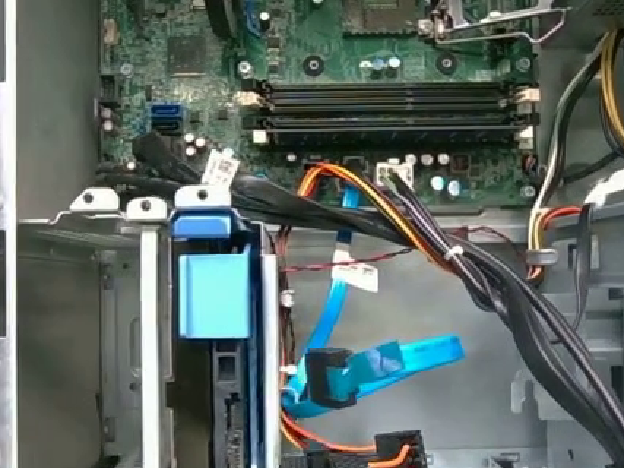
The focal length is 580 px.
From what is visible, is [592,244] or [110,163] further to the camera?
[110,163]

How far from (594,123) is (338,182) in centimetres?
16.1

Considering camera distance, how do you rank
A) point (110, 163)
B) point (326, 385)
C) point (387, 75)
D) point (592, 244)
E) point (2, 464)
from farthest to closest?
1. point (387, 75)
2. point (110, 163)
3. point (592, 244)
4. point (326, 385)
5. point (2, 464)

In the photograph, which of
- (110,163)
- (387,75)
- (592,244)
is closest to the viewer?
(592,244)

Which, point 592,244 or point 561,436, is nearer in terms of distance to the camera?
point 592,244

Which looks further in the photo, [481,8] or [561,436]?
[481,8]

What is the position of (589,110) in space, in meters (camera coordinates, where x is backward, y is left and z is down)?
(-0.342, -0.159, -0.070)

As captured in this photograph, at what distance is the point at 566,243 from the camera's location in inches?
11.44

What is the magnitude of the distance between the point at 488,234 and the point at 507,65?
96 millimetres

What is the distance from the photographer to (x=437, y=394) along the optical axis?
0.336 m

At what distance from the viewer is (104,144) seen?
320 millimetres

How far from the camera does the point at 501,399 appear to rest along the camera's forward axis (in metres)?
0.338

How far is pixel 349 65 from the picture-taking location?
1.088ft

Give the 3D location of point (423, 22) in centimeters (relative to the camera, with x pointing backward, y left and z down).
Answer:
(-33.4, -6.2, -11.8)

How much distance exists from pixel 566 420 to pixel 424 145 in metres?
0.164

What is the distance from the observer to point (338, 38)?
33.3 cm

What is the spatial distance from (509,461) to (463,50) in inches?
9.24

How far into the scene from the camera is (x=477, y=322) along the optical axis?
34.1 cm

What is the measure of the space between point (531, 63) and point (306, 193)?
15.6 cm

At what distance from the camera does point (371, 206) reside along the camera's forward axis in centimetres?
29.0

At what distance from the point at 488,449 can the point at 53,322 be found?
24.9cm

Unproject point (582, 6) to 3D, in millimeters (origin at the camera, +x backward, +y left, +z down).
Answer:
(-301, -135, -114)

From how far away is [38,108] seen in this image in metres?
0.229
